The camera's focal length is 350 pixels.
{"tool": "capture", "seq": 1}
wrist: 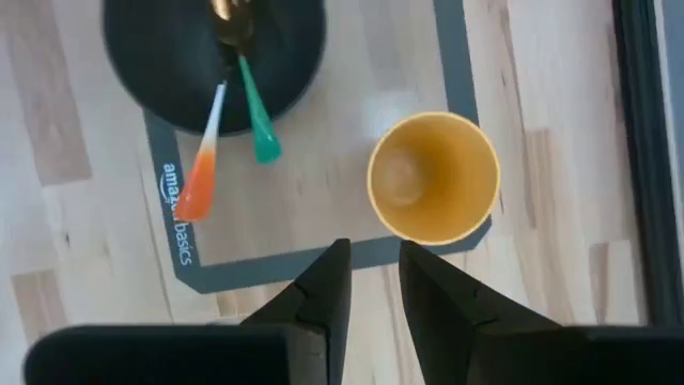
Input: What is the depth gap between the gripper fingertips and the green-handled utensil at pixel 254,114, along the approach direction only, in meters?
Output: Around 0.14 m
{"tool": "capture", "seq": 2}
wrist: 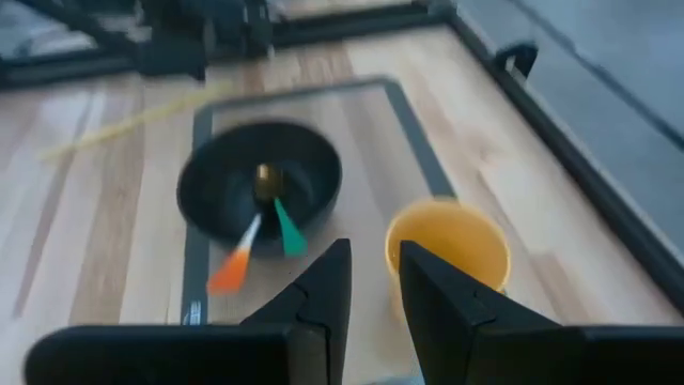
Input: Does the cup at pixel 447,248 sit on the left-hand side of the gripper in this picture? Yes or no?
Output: No
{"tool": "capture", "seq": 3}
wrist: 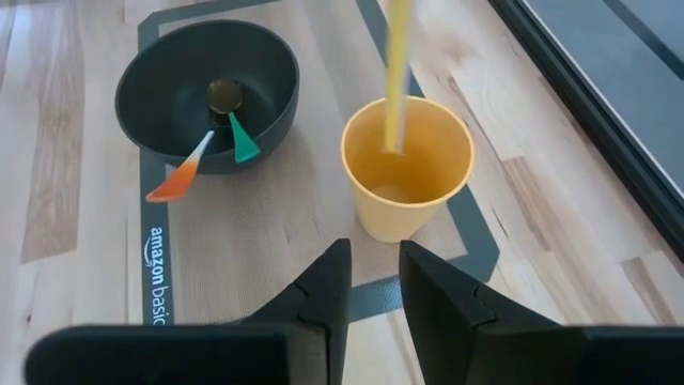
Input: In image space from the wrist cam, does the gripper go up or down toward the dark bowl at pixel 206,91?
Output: Up
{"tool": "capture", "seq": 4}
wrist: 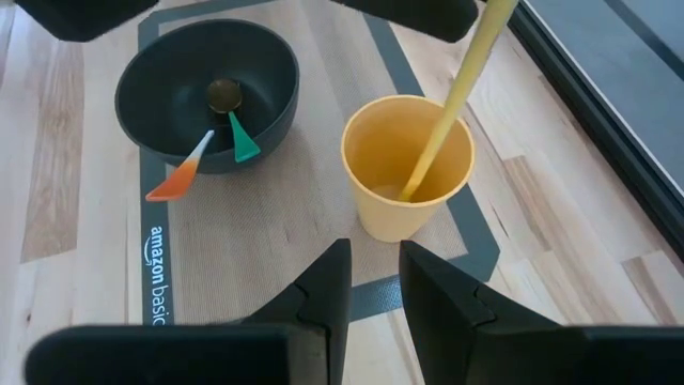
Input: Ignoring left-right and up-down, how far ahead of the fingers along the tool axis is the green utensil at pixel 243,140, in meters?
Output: Around 0.15 m
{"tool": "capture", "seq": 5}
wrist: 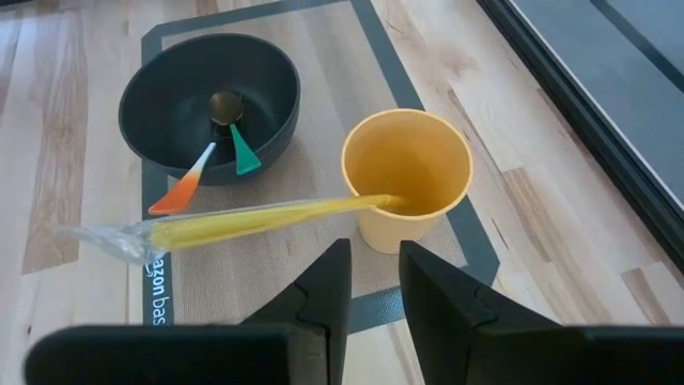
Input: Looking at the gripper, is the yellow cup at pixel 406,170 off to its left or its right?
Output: Right
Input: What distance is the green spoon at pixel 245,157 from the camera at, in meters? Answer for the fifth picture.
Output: Around 0.24 m
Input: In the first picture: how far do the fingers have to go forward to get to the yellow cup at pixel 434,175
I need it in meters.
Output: Around 0.19 m
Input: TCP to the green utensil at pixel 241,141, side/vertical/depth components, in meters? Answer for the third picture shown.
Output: 0.08 m to the left; 0.00 m up; 0.15 m forward
